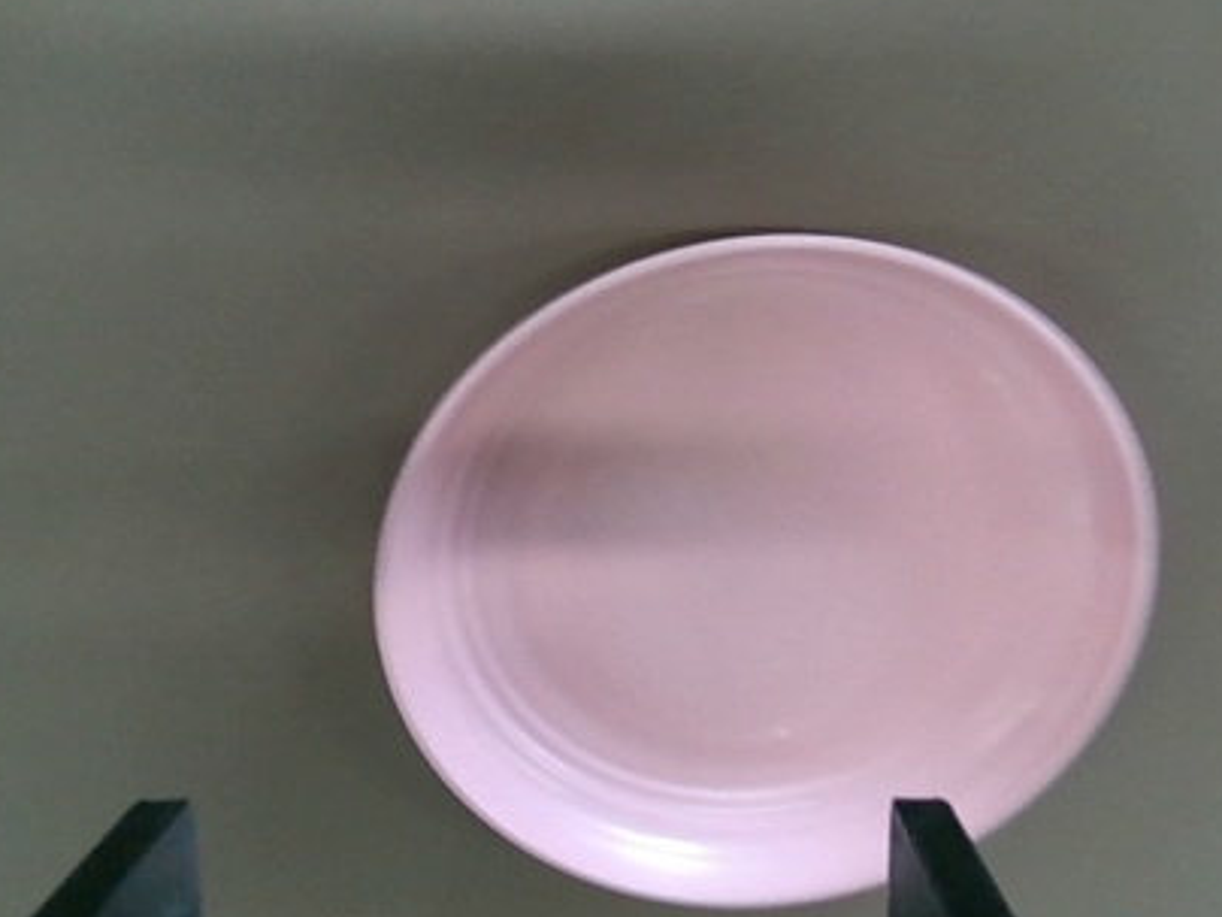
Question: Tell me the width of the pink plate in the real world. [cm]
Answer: 19.8 cm, roughly.

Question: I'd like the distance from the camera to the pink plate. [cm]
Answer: The pink plate sits about 32.2 cm away.

